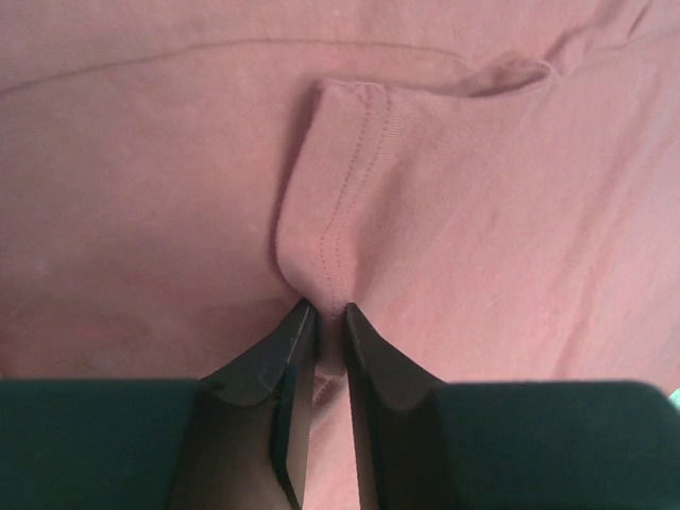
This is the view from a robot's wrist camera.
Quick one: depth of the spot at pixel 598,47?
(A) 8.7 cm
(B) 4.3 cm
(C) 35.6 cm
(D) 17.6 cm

D

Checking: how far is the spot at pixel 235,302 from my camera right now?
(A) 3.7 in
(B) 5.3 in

B

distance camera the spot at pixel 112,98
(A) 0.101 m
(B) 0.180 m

A

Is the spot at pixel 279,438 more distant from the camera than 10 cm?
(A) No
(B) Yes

A

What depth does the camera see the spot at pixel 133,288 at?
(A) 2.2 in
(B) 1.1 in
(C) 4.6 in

C

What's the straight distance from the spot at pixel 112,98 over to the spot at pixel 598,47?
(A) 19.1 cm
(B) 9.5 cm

A

